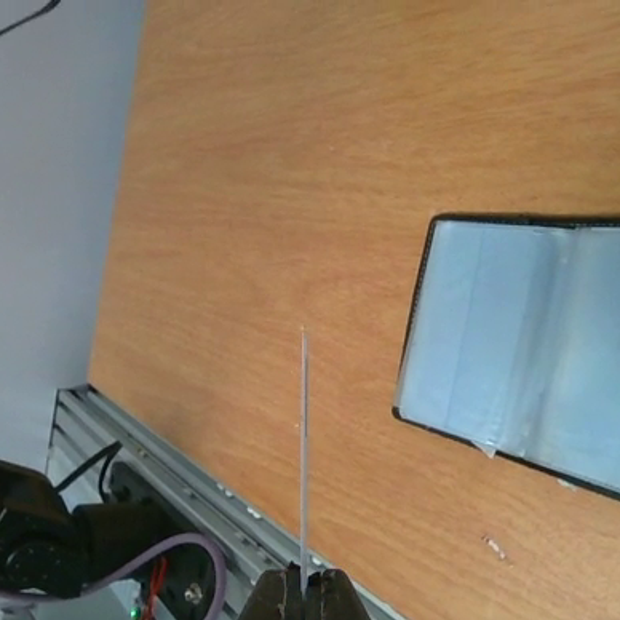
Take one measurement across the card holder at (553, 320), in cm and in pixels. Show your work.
Real size ≈ 10.3 cm
Edges: (601, 491), (608, 219)
Size in the image = sqrt((608 - 601)^2 + (491 - 219)^2) = 272 px
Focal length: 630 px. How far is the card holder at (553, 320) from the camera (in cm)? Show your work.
Depth = focal length * real size / size in the image = 630 * 10.3 / 272 = 23.9 cm
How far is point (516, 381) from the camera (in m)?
0.26
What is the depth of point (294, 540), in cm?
39.8
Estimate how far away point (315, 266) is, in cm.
39.0
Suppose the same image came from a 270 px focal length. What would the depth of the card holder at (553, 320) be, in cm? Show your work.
Depth = focal length * real size / size in the image = 270 * 10.3 / 272 = 10.2 cm
